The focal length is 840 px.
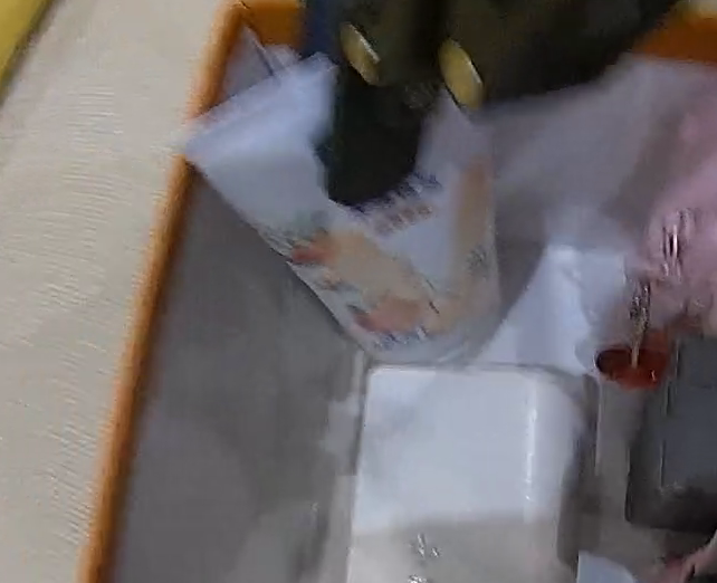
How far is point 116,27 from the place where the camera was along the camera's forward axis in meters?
0.451

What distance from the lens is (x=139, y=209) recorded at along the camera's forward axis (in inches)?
15.16

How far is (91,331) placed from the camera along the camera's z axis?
14.34 inches

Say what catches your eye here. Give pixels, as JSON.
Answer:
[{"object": "printed tube", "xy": [397, 244]}, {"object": "white glasses case", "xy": [455, 555]}, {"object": "orange-rimmed box", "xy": [131, 422]}]

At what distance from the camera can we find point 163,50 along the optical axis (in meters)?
0.428

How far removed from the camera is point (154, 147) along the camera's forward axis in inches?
15.67

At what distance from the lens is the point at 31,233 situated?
40.3cm

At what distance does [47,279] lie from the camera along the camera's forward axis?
386 mm

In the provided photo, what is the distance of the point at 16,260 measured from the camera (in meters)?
0.399
